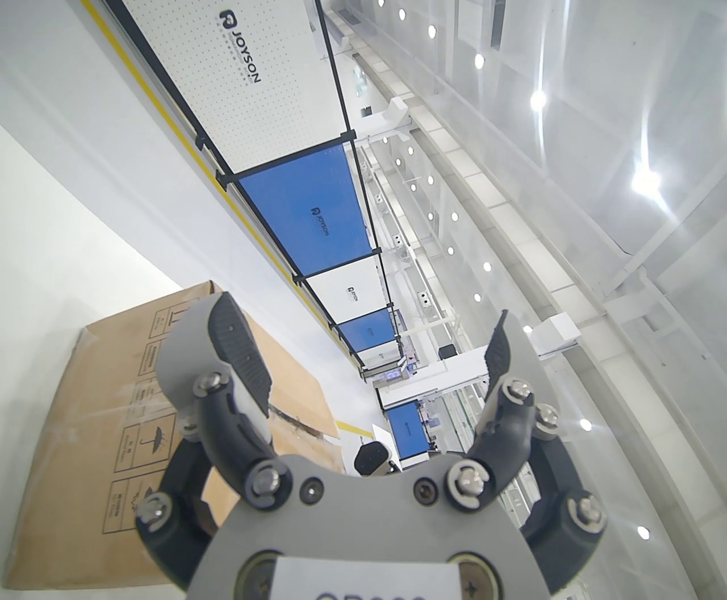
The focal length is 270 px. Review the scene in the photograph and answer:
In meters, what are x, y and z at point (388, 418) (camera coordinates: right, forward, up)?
(0.545, 8.226, -3.598)

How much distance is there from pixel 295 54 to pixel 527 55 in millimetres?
8820

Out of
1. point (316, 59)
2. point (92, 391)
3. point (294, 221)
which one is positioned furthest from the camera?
point (294, 221)

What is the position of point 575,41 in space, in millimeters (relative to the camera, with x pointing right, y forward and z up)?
(4855, 5713, 6166)

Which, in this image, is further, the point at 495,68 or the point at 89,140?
the point at 495,68

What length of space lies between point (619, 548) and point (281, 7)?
12621 mm

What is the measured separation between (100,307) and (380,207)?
10795mm

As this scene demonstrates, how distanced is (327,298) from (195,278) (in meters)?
2.580

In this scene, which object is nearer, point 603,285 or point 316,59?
point 316,59

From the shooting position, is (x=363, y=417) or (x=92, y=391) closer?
(x=92, y=391)

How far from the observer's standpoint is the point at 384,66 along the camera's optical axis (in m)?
10.900

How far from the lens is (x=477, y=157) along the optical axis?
397.33 inches

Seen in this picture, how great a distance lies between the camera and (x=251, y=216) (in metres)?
2.648

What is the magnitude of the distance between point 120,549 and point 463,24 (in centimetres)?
1223.2

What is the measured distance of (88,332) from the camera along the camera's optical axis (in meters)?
0.278

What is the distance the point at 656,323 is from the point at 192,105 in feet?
33.865

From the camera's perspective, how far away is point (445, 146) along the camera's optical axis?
34.063 feet

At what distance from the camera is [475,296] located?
10207 mm

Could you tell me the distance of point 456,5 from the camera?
7.801m

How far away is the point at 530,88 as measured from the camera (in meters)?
7.347

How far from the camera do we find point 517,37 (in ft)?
22.748

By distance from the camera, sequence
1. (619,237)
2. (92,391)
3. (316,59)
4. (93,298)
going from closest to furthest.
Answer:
(92,391), (93,298), (316,59), (619,237)

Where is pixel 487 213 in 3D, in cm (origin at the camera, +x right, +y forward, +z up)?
(411.7, 952.8, 308.8)
